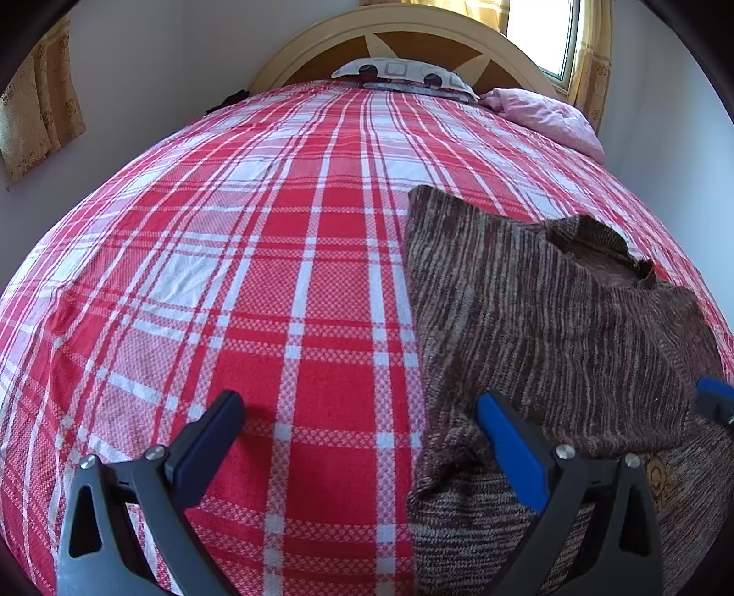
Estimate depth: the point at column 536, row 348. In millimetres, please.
Approximately 122 mm
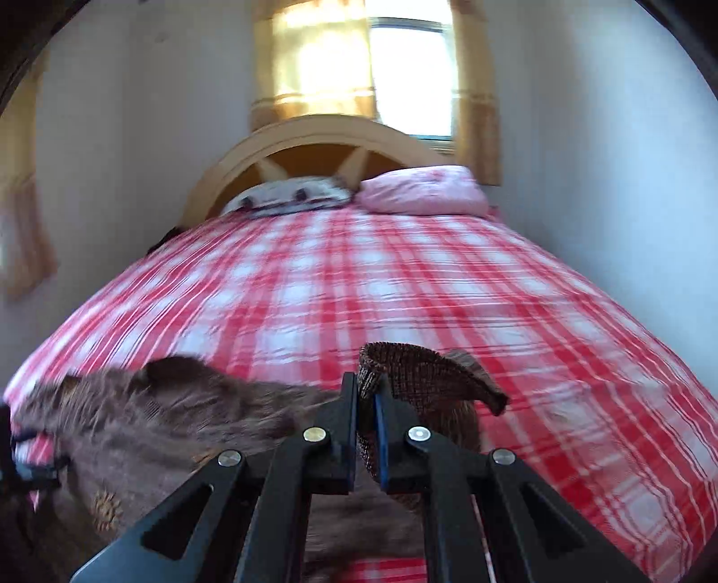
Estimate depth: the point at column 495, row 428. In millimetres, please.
Approximately 240 mm
